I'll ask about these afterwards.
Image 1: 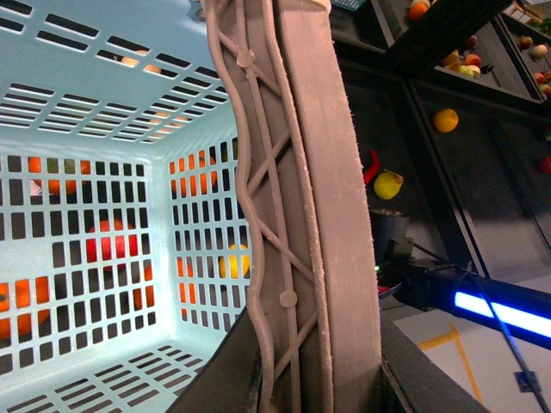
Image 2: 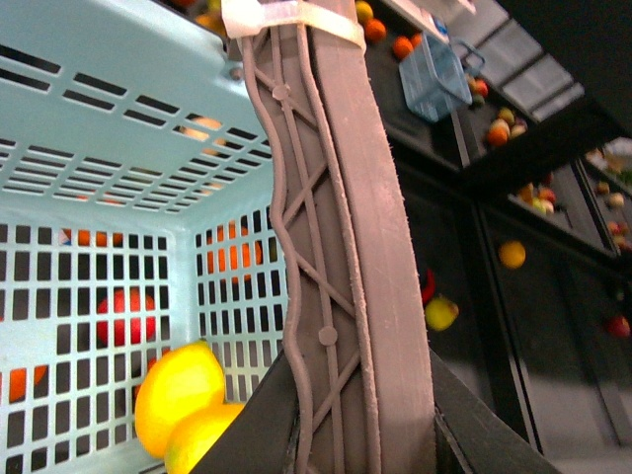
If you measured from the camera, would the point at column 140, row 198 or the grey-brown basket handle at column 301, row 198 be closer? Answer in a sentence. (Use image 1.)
Between the point at column 140, row 198 and the grey-brown basket handle at column 301, row 198, the lens is nearest to the grey-brown basket handle at column 301, row 198.
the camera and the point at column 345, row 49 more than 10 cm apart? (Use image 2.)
no
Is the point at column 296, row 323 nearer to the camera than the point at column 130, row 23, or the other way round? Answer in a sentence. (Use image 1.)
Of the two, the point at column 130, row 23 and the point at column 296, row 323, the one nearest the camera is the point at column 296, row 323.
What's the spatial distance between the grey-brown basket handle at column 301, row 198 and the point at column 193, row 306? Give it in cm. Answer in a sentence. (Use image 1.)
The grey-brown basket handle at column 301, row 198 and the point at column 193, row 306 sit about 29.7 cm from each other.
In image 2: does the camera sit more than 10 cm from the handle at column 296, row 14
no
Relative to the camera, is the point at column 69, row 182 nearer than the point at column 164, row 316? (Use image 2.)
yes
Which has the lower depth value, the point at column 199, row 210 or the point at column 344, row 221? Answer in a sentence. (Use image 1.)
Comparing the point at column 199, row 210 and the point at column 344, row 221, the smaller distance from the camera belongs to the point at column 344, row 221.
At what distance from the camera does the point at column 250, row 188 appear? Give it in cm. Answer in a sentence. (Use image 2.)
The point at column 250, row 188 lies at roughly 31.1 cm from the camera.
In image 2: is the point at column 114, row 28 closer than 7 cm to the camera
no
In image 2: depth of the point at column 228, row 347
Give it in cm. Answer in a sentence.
The estimated depth of the point at column 228, row 347 from the camera is 35.0 cm.
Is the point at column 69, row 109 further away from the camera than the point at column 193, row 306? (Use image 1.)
no
